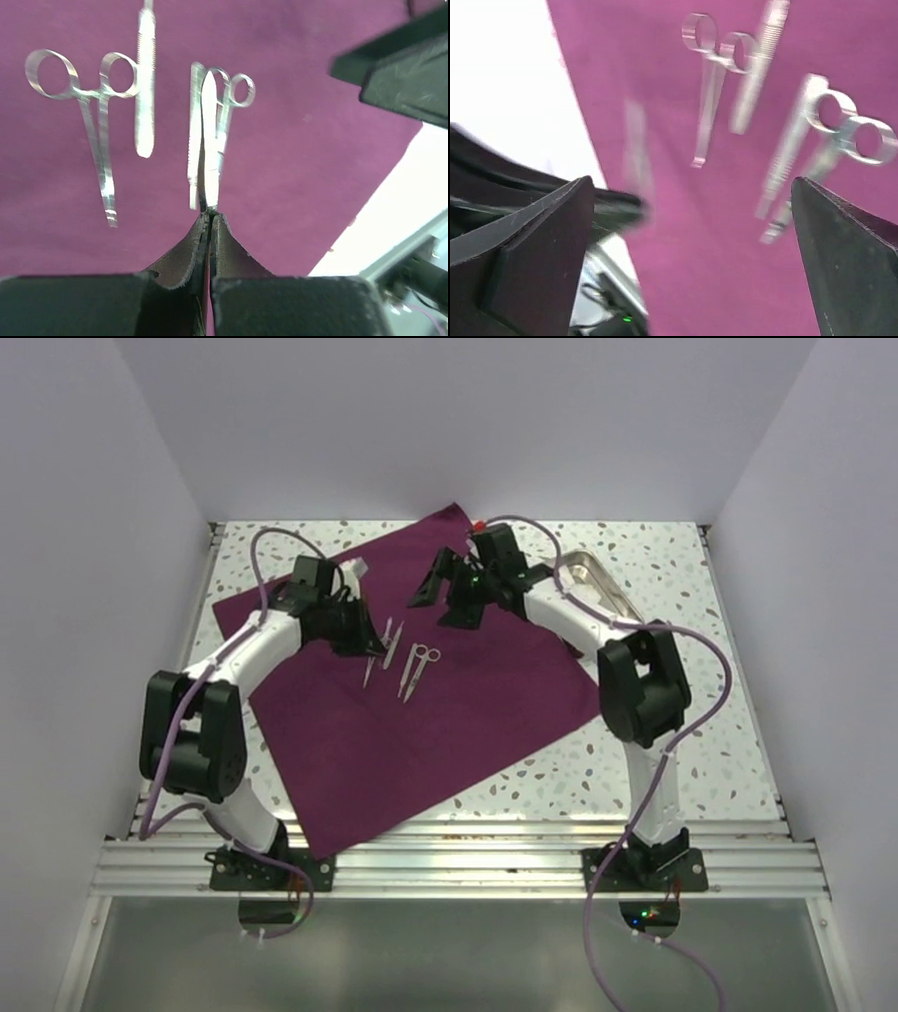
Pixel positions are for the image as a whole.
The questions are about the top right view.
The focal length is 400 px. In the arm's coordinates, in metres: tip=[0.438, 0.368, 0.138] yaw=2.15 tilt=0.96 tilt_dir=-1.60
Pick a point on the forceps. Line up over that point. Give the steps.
Forceps: pixel (712, 83)
Spot straight below the gripper: (853, 119)
Error right in the picture ≈ -0.114 m
Error up in the picture ≈ -0.001 m
Picture right, in the arm's axes = (cos(yaw), sin(yaw)) = (cos(2.15), sin(2.15)) = (-0.547, 0.837)
Picture up, in the arm's axes = (-sin(yaw), cos(yaw)) = (-0.837, -0.547)
Move = error right · picture right + error up · picture up = -0.114 · (-0.547, 0.837) + (-0.001) · (-0.837, -0.547) = (0.063, -0.095) m
Target = tip + move = (0.438, 0.368) + (0.063, -0.095) = (0.501, 0.273) m
Length of the move = √(0.063² + (-0.095)²) = 0.114 m
Lined up to begin with (within 0.02 m)? 0.114 ≥ 0.02, so no
